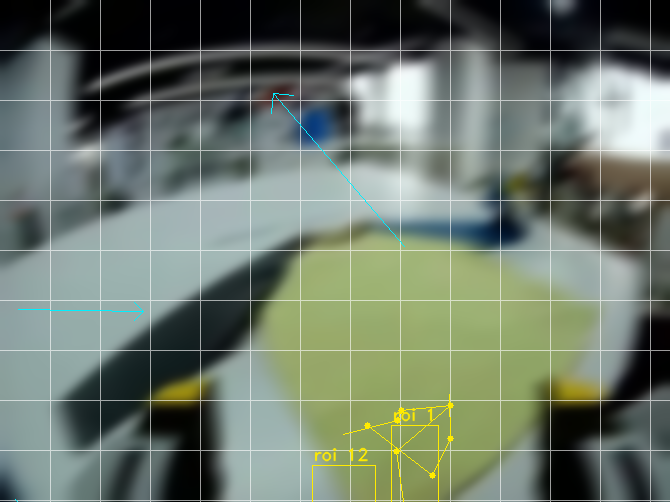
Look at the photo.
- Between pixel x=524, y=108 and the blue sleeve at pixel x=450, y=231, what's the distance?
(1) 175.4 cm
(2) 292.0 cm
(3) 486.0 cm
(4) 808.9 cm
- 3
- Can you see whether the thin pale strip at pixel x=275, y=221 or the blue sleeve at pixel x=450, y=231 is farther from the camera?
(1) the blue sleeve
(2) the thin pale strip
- 2
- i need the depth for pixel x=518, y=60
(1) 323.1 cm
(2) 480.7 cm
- 1
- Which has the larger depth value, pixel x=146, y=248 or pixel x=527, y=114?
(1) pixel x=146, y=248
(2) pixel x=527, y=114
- 2
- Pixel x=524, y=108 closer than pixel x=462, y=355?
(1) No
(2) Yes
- 1
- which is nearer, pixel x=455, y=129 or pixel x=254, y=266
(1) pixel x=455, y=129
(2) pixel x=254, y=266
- 2
